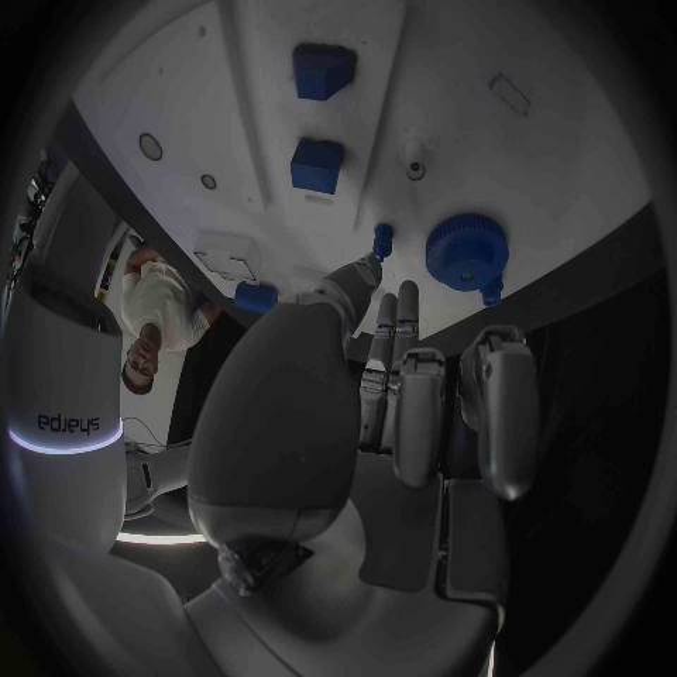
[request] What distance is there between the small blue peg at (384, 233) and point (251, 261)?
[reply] Approx. 12.8 centimeters
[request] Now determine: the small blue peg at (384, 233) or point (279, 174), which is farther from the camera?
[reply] The small blue peg at (384, 233)
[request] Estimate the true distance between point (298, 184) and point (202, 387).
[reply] Approx. 155.5 centimeters
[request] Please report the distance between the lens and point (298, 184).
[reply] Approx. 7.7 centimeters
